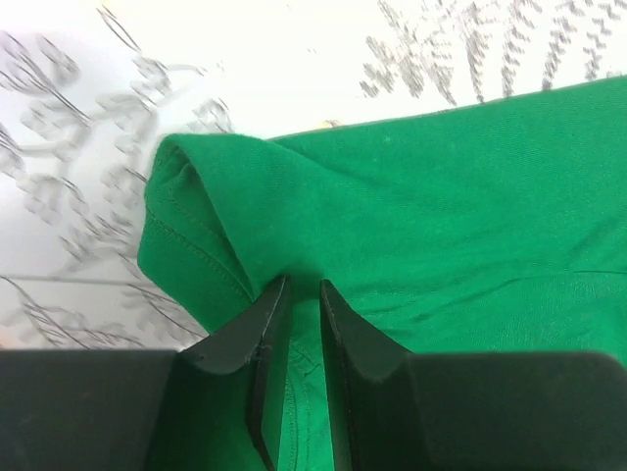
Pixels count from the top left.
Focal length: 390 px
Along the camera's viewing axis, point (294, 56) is 4.9 in out.
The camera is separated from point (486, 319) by 7.1 in.
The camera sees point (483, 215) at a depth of 6.3 in.
